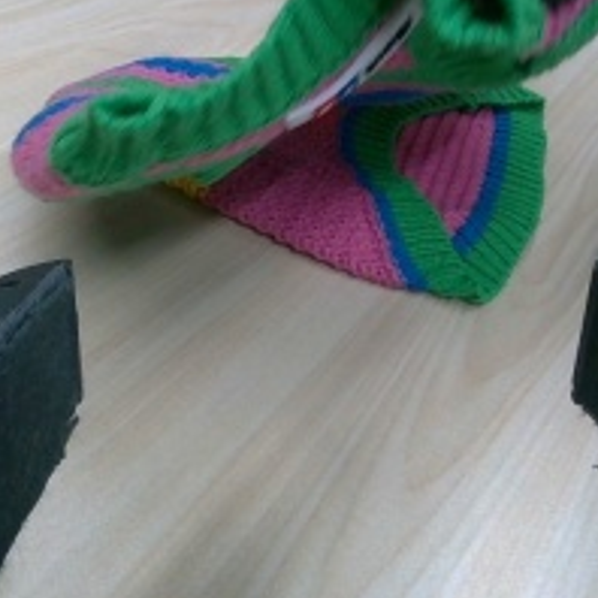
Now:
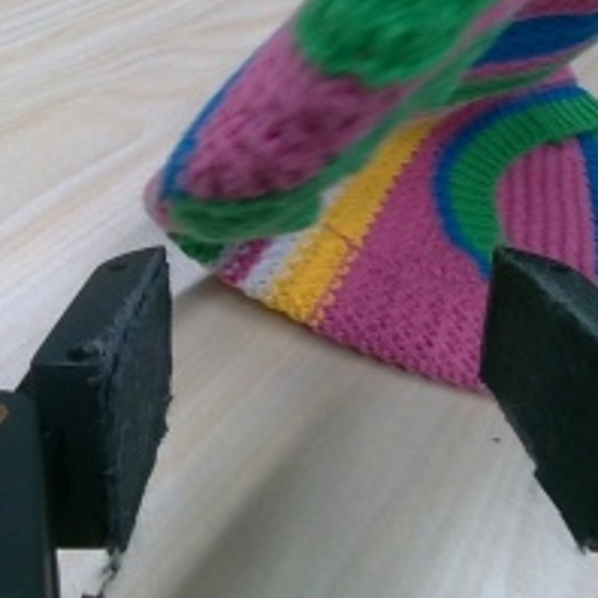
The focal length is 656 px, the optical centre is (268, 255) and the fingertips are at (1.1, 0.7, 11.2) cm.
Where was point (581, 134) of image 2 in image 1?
[496, 108]
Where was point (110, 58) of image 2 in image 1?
[99, 22]
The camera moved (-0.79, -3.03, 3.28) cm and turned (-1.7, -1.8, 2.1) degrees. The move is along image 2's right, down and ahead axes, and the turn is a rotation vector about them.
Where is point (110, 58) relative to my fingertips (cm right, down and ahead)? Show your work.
In image 1: (99, 22)
Lens distortion: small
Corrected for the turn = (99, 22) rotated by (1.7, 1.8, -2.1) degrees = (110, 8)
Parallax in y = 8 - 58 = -50 px
Pixels from centre = 8 - 255 = -247 px
Depth = (focal length · move down - pixels from centre · move ahead) / parallax = (656 · (-3.03) - (-247) · 3.28) / (-50) = (-1987.68 - (-810.16)) / (-50) = -1177.52 / (-50) = 23.6 cm
Right of the camera = (x - centre x) · depth / focal length = (110 - 268) · 23.6 / 656 = -5.7 cm
Down from the camera = (y - centre y) · depth / focal length = (58 - 255) · 23.6 / 656 = -7.1 cm
Offset = (right, down, depth) - fingertips = (-5.7, -7.1, 23.6) - (1.1, 0.7, 11.2) = (-6.8, -7.8, 12.4) cm
Between the fingers? no
